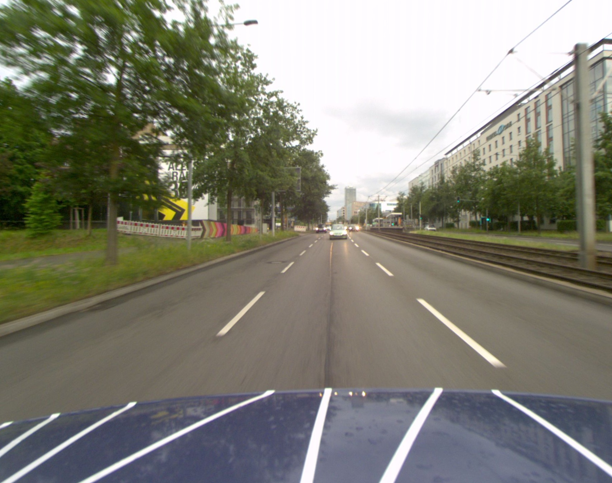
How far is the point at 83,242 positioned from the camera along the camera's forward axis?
20.7 meters

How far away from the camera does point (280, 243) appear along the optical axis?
2900 cm

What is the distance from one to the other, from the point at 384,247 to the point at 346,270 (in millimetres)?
9217

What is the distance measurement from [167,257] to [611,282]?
13910 millimetres

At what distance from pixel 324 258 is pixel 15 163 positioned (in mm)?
25120

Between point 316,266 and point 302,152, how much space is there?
3078 cm

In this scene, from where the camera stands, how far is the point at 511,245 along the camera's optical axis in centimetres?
1881

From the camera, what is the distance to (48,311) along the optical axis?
6385 mm

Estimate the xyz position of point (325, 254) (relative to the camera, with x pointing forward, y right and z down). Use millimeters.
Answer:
(17222, 1084, 678)

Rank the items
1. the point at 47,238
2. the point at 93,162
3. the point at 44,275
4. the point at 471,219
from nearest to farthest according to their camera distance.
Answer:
1. the point at 44,275
2. the point at 93,162
3. the point at 47,238
4. the point at 471,219

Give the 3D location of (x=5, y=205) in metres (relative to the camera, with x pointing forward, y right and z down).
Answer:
(26.12, -22.36, -2.74)

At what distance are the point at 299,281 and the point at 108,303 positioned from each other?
15.1ft

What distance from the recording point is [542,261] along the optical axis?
12959 millimetres

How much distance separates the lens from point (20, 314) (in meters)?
6.08

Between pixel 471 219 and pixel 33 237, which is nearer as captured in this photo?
pixel 33 237

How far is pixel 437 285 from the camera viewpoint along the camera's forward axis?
8.19 metres

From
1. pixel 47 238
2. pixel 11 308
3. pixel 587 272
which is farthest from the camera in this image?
pixel 47 238

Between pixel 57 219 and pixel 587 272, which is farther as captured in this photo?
pixel 57 219

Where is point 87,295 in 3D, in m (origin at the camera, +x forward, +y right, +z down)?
(7.54, -4.71, 1.15)

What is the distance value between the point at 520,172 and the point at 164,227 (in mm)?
40773

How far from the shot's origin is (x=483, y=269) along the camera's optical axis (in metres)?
9.75

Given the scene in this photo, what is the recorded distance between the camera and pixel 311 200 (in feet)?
217

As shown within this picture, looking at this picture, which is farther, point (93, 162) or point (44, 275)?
point (93, 162)
